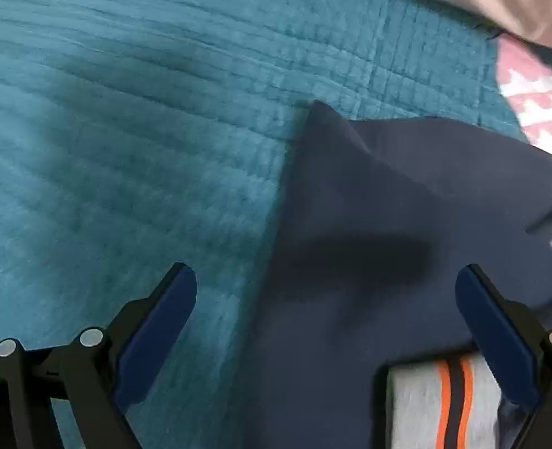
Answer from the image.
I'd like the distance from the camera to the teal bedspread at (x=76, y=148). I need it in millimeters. Roughly 148 millimeters
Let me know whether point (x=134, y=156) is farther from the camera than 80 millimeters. Yes
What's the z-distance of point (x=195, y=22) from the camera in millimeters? Roughly 151 millimeters
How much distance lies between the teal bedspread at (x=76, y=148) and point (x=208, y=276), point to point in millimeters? Roughly 92 millimeters
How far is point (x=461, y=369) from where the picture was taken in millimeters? Roughly 130 millimeters
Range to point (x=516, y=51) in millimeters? Roughly 155 millimeters
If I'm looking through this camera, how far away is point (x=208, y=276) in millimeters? Roughly 149 millimeters
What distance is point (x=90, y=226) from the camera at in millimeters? Roughly 147 millimeters
